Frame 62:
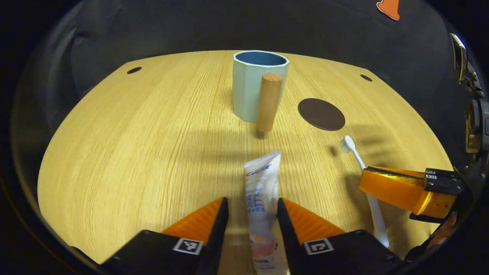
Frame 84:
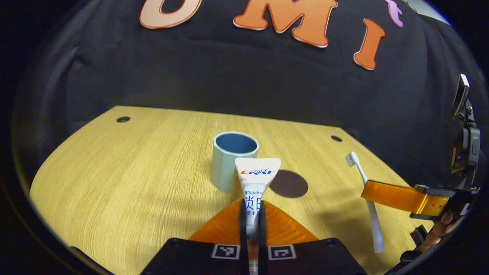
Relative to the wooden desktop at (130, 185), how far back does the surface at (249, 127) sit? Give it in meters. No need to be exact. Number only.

0.31

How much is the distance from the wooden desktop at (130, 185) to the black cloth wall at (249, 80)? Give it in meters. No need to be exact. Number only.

0.53

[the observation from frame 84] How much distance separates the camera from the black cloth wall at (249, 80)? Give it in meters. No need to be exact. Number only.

0.56

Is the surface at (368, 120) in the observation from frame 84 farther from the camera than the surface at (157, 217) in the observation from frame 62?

yes

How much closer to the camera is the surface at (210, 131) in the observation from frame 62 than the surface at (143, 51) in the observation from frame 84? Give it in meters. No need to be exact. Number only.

0.22

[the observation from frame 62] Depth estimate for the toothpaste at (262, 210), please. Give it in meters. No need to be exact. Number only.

0.14

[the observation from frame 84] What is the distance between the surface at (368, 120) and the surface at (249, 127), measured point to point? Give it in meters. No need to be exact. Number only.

0.67

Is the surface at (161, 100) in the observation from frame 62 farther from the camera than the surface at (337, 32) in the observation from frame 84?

no

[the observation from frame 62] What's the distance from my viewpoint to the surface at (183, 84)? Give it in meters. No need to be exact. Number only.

0.32

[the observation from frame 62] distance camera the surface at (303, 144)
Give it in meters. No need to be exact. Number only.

0.22

